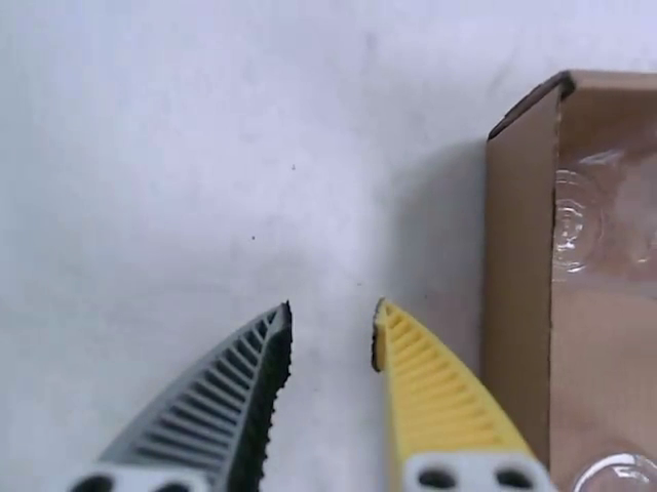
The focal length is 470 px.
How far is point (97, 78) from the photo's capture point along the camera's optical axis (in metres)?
0.146

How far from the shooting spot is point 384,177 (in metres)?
0.150

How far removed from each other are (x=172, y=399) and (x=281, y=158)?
0.267ft

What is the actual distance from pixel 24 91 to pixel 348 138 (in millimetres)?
102

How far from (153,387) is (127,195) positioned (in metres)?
0.060

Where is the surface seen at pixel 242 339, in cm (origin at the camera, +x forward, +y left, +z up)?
(11.4, 1.9, -2.4)

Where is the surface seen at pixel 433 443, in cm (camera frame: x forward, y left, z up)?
(8.5, -2.1, -3.6)

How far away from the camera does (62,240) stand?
0.144 metres

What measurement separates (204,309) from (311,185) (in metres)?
0.052

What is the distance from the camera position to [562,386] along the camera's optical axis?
0.149m

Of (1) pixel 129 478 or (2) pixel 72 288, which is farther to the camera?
(2) pixel 72 288

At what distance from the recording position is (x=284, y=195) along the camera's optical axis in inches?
5.83

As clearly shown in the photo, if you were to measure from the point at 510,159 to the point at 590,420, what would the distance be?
0.089m

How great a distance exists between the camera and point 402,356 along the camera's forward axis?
4.35 inches

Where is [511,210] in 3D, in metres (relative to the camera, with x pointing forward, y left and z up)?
(0.128, -0.053, 0.009)

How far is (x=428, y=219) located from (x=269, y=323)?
0.063 meters

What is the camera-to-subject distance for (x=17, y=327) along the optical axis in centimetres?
14.4

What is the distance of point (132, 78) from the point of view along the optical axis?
0.480 feet

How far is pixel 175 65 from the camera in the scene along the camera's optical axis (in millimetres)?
147
